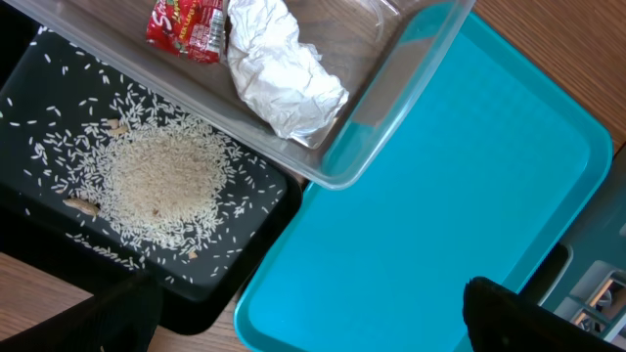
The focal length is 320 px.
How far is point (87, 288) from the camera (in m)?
0.285
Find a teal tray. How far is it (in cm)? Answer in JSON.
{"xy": [462, 205], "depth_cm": 36.5}
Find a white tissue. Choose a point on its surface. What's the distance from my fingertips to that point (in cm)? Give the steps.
Where the fingertips would meet: at (311, 289), depth ≈ 9.5 cm
White tissue: at (291, 93), depth ≈ 25.8 cm
Forward = object depth - fingertip depth = 25.8 - 9.5 = 16.3 cm
Right of the fingertips ≈ -1.8 cm
Down from the fingertips ≈ -10.2 cm
Straight-line distance = √(forward² + right² + down²) = √(16.3² + (-1.8)² + (-10.2)²) = 19.3 cm
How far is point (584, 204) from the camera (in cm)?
37.6
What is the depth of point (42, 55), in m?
0.259
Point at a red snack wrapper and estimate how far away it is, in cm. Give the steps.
Location: (186, 24)
Edge pixels: (147, 31), (223, 31)
Span in the image = 223 - 147 = 76 px
True span ≈ 5.9 cm
Distance = focal length × true span / span in the image = 320 × 5.9 / 76 = 24.8 cm
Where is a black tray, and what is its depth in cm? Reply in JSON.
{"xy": [40, 88], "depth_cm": 26.4}
